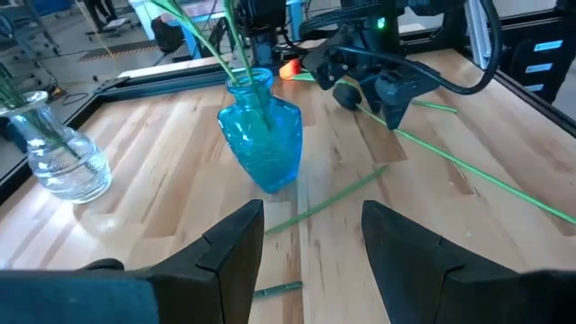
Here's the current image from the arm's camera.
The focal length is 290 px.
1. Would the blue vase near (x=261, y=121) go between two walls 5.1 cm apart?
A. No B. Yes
A. No
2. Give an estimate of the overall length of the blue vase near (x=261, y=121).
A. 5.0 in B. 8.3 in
A. 5.0 in
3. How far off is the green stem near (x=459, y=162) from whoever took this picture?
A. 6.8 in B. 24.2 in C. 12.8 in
C. 12.8 in
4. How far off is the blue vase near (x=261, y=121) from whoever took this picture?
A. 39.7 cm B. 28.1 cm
B. 28.1 cm
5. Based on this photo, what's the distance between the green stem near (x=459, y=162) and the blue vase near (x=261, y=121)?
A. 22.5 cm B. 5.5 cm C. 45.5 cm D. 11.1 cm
A. 22.5 cm
